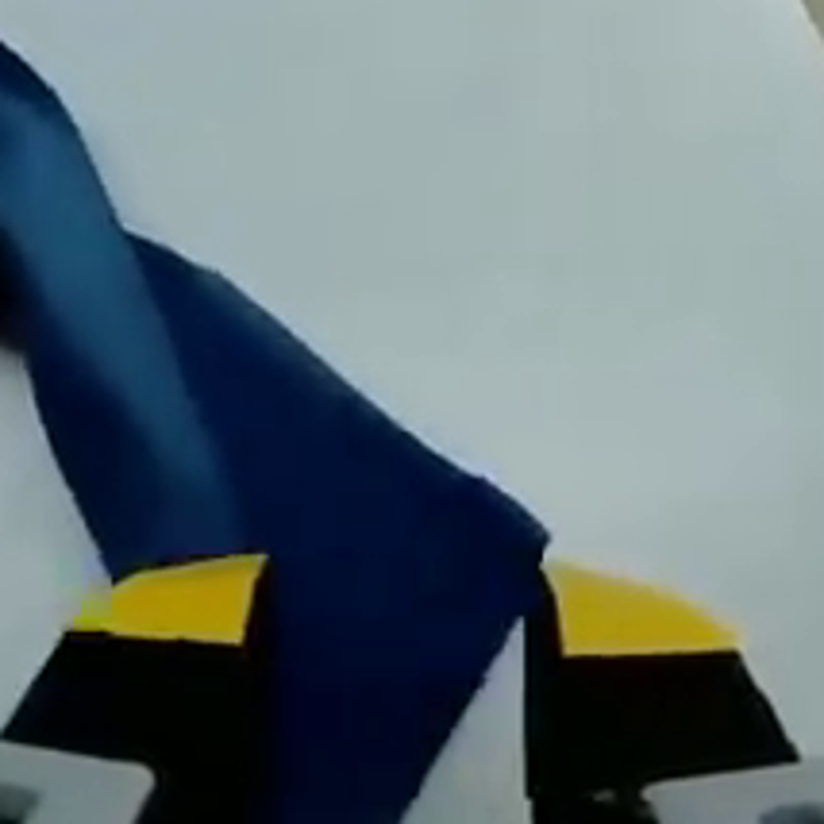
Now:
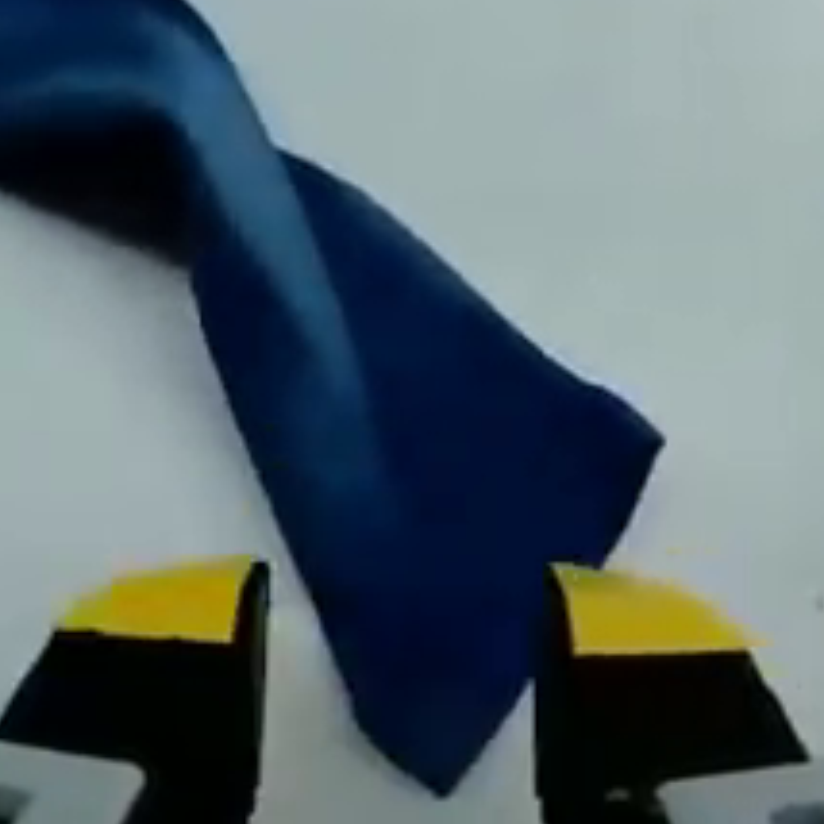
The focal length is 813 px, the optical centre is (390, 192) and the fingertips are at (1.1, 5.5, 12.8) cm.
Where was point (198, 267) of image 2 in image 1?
[37, 370]
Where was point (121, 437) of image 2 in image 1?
out of view
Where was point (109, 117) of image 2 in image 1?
out of view
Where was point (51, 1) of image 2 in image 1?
out of view
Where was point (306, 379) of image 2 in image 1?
[158, 479]
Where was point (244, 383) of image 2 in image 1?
[92, 487]
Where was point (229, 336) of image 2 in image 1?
[73, 441]
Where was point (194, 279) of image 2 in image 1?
[34, 382]
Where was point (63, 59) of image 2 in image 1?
out of view
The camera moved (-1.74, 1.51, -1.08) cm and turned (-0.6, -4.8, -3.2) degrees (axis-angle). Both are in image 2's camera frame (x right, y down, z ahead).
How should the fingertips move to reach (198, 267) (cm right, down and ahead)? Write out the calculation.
In image 1: (37, 370)
Lens distortion: too large to triangulate
Estimated depth ≈ 17.0 cm
Right of the camera = (x − centre x) × depth ÷ focal length = (198 − 390) × 17.0 ÷ 813 = -4.0 cm
Down from the camera = (y − centre y) × depth ÷ focal length = (267 − 192) × 17.0 ÷ 813 = 1.6 cm
From the fingertips = (right, down, depth) − fingertips = (-4.0, 1.6, 17.0) − (1.1, 5.5, 12.8) = (-5.1, -3.9, 4.2) cm
Between the fingers? no
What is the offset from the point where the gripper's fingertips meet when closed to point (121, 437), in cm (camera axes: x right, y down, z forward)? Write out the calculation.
In image 1: out of view, so can't triangulate
Estimated depth ≈ 15.5 cm
Right of the camera ≈ -5.5 cm
Down from the camera ≈ 5.0 cm
From the fingertips = (right, down, depth) − fingertips = (-5.5, 5.0, 15.5) − (1.1, 5.5, 12.8) = (-6.6, -0.5, 2.7) cm
Between the fingers? no
